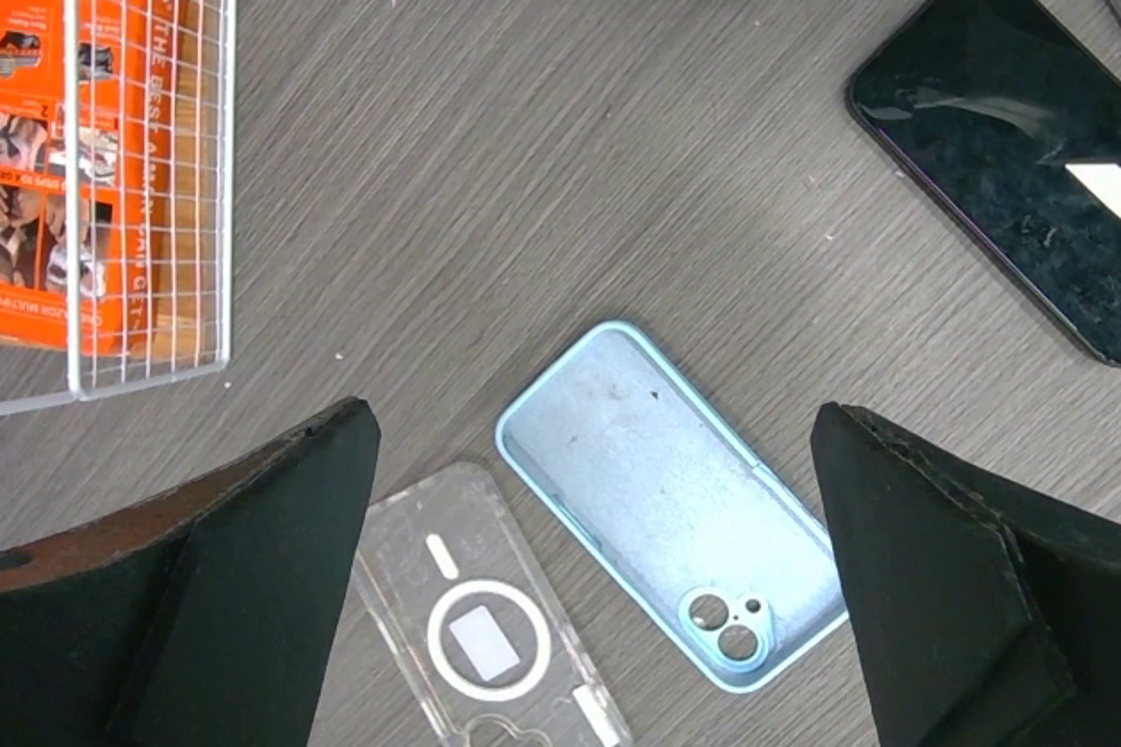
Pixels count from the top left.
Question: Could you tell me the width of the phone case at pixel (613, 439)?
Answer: roughly 77 millimeters

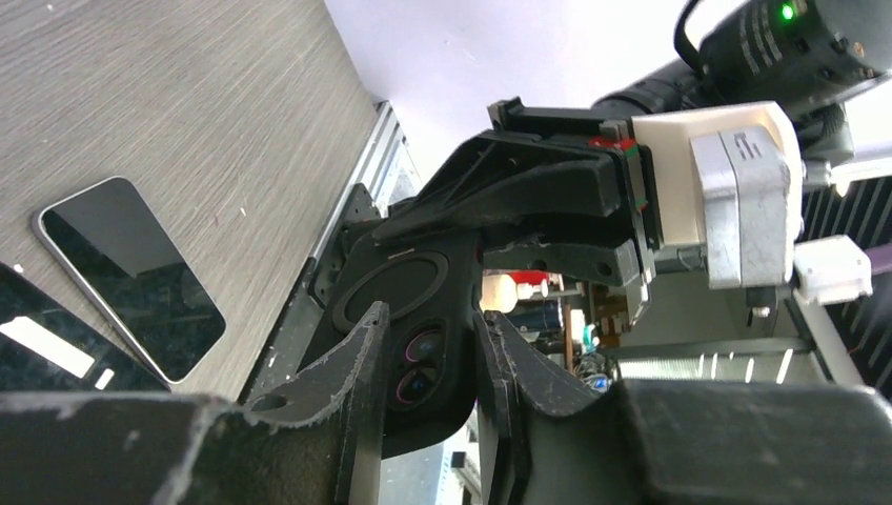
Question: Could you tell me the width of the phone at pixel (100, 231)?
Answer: roughly 68 millimeters

